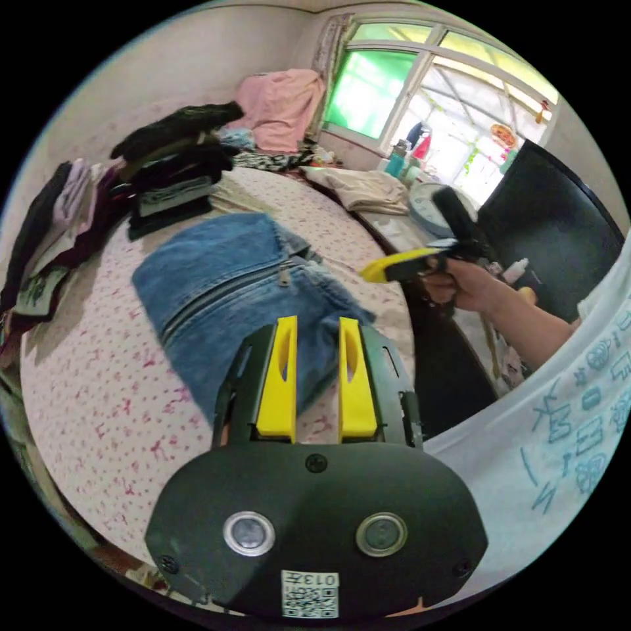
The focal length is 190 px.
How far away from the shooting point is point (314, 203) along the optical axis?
0.574m

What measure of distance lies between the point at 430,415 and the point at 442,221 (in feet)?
2.523

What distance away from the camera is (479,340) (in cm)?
44.0

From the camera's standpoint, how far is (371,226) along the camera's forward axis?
54.6cm

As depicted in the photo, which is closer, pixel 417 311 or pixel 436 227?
pixel 417 311

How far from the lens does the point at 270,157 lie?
858 millimetres

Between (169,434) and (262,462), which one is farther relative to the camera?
(169,434)

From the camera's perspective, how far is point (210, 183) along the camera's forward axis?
1.229 feet

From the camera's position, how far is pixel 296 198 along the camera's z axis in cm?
56.2

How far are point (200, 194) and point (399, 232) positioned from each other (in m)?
0.644

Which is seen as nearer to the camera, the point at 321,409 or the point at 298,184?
the point at 321,409

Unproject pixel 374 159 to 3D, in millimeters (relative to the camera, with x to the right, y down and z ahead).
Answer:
(399, -1120, 962)

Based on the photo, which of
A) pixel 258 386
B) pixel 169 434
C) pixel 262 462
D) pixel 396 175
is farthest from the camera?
pixel 396 175

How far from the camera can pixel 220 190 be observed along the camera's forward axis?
49.6 cm

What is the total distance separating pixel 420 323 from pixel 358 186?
1.718 ft

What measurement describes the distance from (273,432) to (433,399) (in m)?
0.405

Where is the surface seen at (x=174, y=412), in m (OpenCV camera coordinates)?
(-0.219, 0.140, 0.211)

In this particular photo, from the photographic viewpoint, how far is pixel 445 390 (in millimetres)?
350

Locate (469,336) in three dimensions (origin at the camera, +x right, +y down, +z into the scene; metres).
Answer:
(0.447, 0.046, 0.435)

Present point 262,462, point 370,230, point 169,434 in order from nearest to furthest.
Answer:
1. point 262,462
2. point 169,434
3. point 370,230

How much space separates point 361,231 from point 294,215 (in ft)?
0.717

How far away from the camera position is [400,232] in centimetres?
58.4

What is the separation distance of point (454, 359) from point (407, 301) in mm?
200
